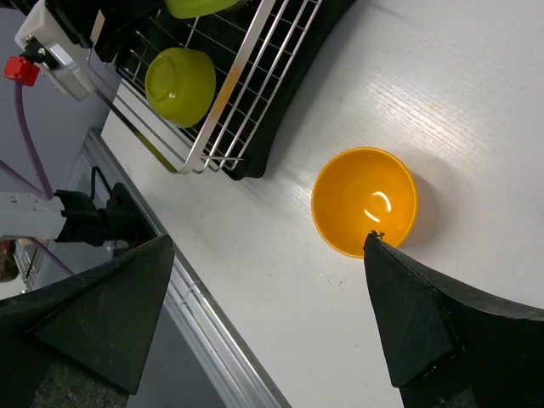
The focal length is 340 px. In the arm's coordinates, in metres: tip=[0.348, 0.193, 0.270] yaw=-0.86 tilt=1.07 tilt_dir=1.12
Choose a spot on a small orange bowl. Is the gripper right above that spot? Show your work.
Small orange bowl: at (365, 191)
Where the gripper would land: (404, 233)
Offset right in the image ≈ -0.049 m
Offset up in the image ≈ 0.044 m
Image right, in the arm's axes = (cos(yaw), sin(yaw)) = (cos(-0.86), sin(-0.86)) = (0.652, -0.758)
Image up, in the arm's axes = (-sin(yaw), cos(yaw)) = (0.758, 0.652)
Move = offset right * image right + offset up * image up = -0.049 * (0.652, -0.758) + 0.044 * (0.758, 0.652) = (0.001, 0.066) m
Target = tip + move = (0.348, 0.193) + (0.001, 0.066) = (0.349, 0.259) m
Distance to move = sqrt(0.001^2 + 0.066^2) = 0.066 m
Lined up (within 0.02 m)? 0.066 >= 0.02, so no
